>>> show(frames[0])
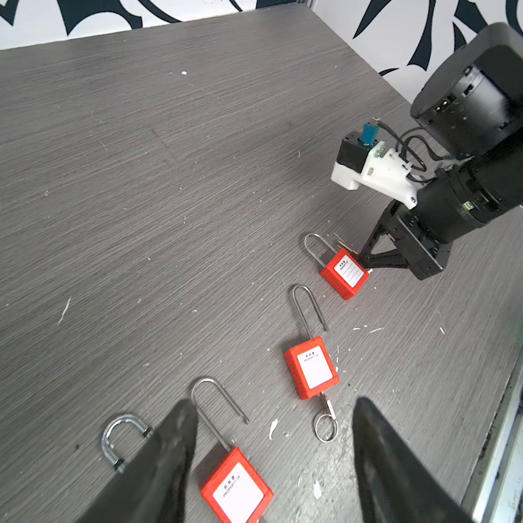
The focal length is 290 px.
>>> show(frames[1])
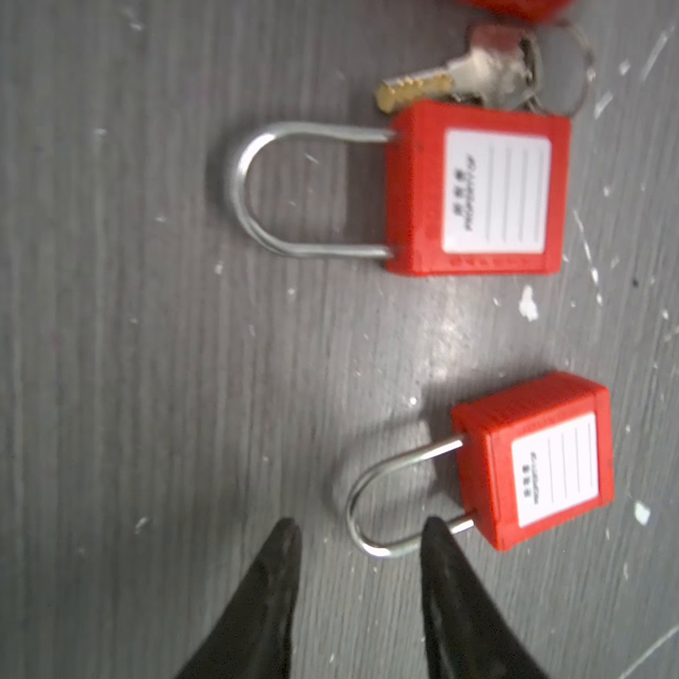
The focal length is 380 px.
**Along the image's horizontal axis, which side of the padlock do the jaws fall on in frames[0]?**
left

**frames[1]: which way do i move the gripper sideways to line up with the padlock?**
right

